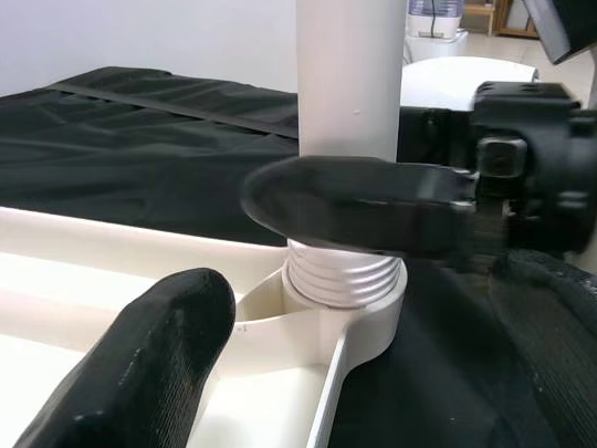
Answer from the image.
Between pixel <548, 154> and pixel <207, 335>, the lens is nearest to pixel <207, 335>.
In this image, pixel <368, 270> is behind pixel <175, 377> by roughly 0.105 meters.
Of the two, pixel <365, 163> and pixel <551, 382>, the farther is pixel <365, 163>.
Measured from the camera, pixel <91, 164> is 0.383 meters away.
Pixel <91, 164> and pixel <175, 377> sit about 0.351 meters from each other.
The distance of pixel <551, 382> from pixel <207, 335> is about 0.062 meters.
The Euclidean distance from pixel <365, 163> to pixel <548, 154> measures 0.049 meters.
